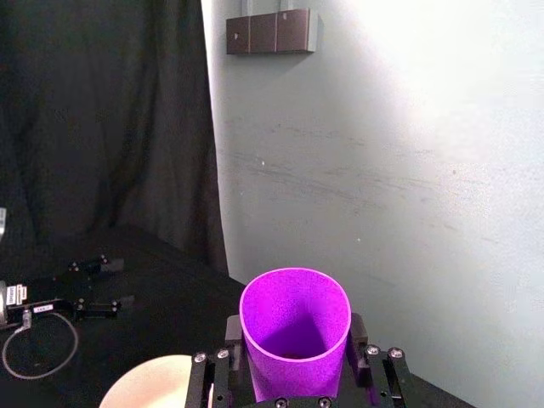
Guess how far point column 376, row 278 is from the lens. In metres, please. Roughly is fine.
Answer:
0.82
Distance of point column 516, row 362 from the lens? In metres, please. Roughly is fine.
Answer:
0.66
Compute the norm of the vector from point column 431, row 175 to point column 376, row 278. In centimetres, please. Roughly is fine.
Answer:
28
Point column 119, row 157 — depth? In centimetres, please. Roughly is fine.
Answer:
91
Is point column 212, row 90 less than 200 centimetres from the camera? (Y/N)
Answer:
Y
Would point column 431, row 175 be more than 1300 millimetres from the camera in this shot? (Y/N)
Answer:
N
